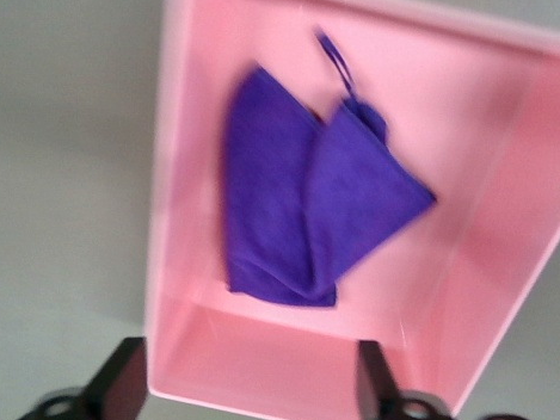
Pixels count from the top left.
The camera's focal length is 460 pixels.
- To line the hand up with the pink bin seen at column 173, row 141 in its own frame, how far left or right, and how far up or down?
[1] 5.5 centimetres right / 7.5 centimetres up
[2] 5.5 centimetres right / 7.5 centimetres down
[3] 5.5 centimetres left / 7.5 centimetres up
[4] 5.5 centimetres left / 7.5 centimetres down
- [3] 5.5 centimetres left / 7.5 centimetres up
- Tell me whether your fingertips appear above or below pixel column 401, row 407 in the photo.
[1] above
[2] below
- [1] above
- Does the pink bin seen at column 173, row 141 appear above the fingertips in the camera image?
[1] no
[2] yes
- [2] yes
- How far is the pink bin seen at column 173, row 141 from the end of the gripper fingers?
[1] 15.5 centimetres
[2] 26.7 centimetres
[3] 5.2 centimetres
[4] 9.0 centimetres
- [1] 15.5 centimetres
